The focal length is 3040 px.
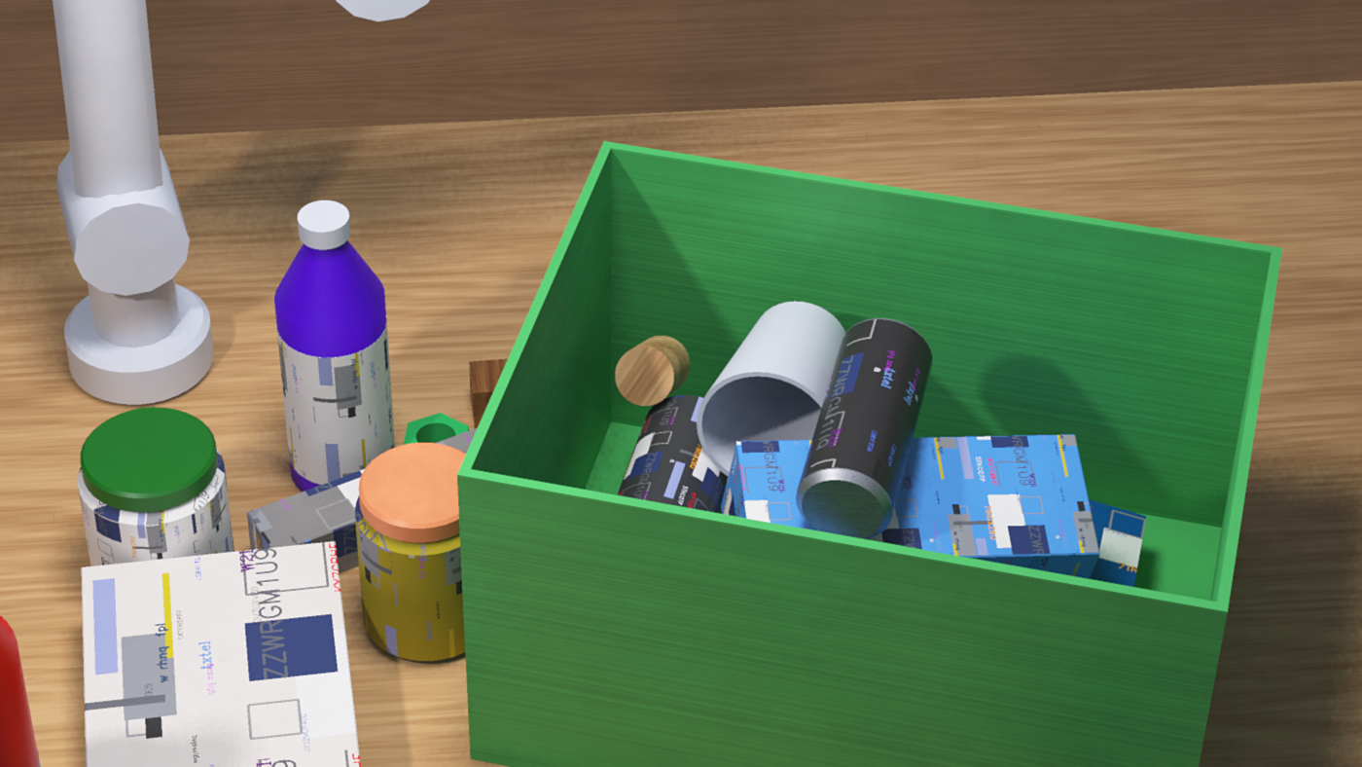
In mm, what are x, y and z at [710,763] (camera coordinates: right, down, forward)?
(16, 210, 1681)

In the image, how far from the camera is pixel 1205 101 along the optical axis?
2.218 m

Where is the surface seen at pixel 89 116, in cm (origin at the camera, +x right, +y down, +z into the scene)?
(-35.4, -16.0, 182.2)

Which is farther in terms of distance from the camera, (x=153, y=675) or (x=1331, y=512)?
(x=1331, y=512)

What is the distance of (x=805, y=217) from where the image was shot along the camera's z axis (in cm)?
179.7

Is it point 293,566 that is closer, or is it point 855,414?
point 855,414

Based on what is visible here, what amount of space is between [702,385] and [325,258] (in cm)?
26.3

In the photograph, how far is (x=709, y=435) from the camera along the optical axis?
1.752 m

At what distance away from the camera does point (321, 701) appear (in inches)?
66.48

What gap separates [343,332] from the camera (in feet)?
5.889

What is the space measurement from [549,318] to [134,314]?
344mm

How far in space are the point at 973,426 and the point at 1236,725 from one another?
0.819 feet

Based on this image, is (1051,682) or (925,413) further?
(925,413)

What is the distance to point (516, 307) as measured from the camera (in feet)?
6.661

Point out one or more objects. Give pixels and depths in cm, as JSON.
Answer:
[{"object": "jar", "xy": [412, 552], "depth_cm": 172.0}, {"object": "cup", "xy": [767, 402], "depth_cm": 180.4}]

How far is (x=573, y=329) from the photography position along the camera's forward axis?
1780mm

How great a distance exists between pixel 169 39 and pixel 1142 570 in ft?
6.040

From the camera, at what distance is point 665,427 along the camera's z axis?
176.6 cm
